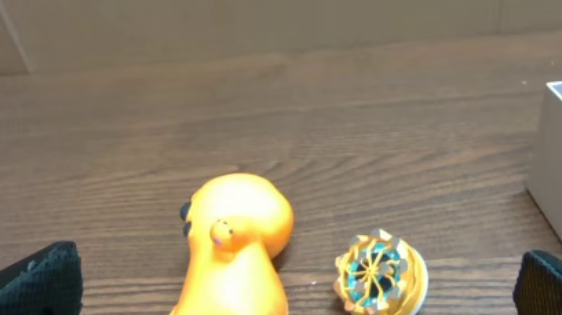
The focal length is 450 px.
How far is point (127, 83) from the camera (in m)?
0.58
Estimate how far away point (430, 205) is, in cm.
33.6
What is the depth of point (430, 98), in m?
0.47
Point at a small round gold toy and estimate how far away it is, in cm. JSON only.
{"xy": [380, 285], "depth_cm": 24.5}
